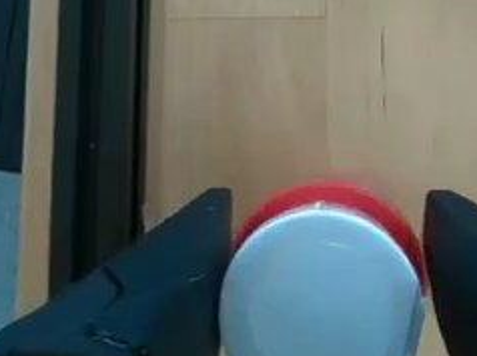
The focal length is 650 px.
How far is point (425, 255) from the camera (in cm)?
10.4
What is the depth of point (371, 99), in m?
0.182
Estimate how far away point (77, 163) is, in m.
0.172
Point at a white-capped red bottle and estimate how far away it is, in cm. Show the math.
Position in the image: (319, 299)
Edges: (225, 273), (423, 322)
Apparent size = √((423 - 225)² + (322 - 273)²) = 204 px
Physical size ≈ 2.6 cm
Depth = focal length · physical size / apparent size = 650 · 2.6 / 204 = 8.3 cm
